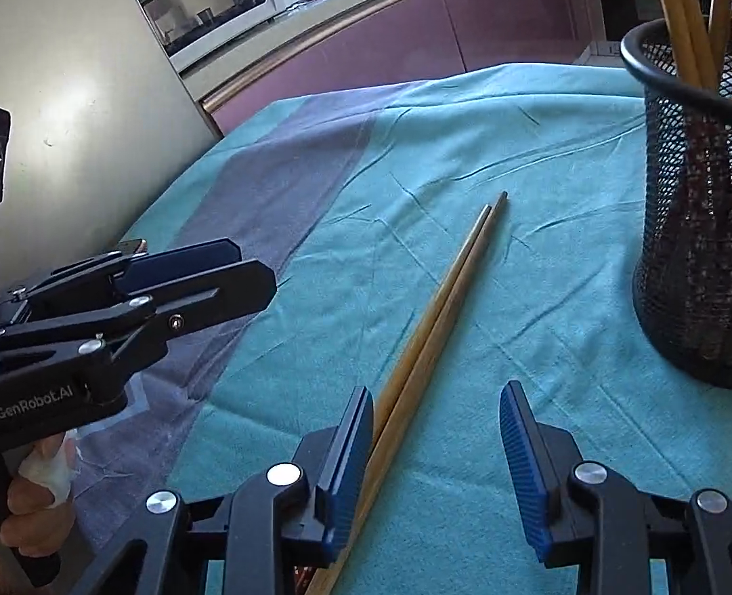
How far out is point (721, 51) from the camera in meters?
0.07

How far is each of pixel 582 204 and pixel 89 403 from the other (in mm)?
199

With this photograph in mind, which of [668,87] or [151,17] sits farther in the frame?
[151,17]

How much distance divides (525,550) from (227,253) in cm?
16.0

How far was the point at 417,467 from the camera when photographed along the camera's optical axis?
12.7 cm

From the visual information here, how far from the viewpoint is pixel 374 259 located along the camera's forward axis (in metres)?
0.20

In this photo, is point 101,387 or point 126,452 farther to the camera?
point 126,452

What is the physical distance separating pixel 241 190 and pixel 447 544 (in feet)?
0.98

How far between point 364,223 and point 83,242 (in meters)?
0.39

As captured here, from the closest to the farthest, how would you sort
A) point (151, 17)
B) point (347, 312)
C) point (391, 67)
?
point (347, 312), point (151, 17), point (391, 67)

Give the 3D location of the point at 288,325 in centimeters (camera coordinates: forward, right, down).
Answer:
(19.7, -3.7, 1.3)

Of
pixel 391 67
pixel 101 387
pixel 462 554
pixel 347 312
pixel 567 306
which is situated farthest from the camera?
pixel 391 67

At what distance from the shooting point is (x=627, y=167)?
0.17 m

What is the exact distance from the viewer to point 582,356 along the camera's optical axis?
0.13 metres

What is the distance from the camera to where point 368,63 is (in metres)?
0.77

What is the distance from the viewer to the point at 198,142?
500mm

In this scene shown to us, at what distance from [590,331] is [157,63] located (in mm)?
551

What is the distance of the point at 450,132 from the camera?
24.7 centimetres

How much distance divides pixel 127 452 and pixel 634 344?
24.0 centimetres

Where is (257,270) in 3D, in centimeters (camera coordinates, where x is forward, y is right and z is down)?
(13.5, -3.6, -0.9)

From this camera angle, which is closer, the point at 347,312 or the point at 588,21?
the point at 347,312

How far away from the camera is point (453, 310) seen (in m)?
0.16

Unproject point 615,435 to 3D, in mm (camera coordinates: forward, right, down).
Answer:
(105, 74, 43)
